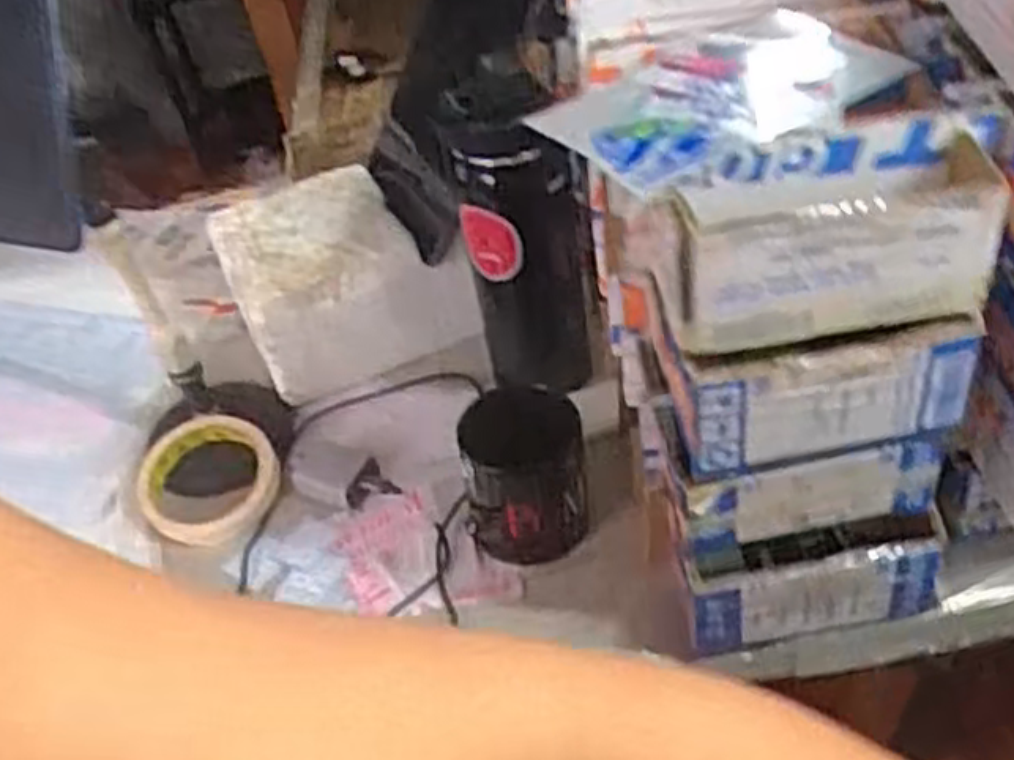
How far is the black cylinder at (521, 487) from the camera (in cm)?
73.2
